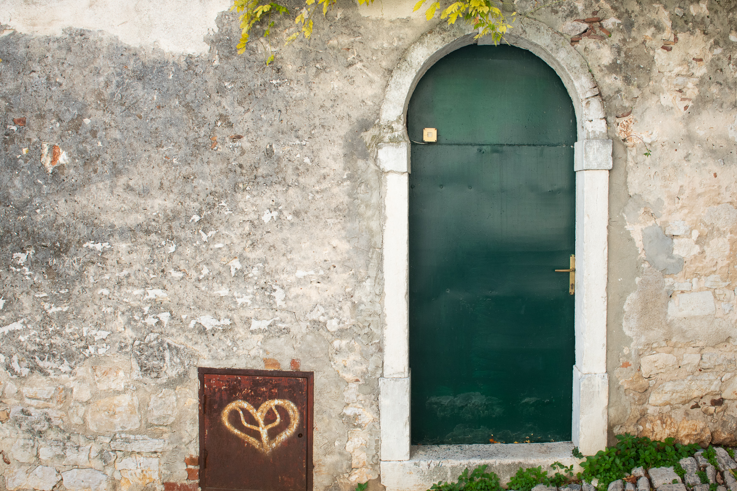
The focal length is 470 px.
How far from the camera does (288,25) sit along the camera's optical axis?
2814mm

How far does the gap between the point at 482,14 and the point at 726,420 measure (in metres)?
2.93

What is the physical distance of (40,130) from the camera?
9.53ft

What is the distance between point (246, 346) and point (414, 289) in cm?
111

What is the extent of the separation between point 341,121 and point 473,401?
201cm

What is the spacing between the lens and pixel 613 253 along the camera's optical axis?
9.33 ft

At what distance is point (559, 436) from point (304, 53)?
117 inches

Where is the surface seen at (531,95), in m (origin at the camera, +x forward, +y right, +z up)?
(3.00, 1.05, 0.96)

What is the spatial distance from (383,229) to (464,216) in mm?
590

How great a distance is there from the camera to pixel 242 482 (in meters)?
2.91

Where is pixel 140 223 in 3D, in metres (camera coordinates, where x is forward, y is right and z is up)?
(2.88, -1.37, 0.13)

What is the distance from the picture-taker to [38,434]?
2.96m

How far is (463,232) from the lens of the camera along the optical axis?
304 centimetres

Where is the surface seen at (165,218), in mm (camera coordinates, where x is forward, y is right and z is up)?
(2871, -1223, 163)

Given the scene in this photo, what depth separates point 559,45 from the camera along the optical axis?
277 centimetres

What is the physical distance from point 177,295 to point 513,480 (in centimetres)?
236

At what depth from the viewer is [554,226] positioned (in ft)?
9.95

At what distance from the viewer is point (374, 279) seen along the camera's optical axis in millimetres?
2838
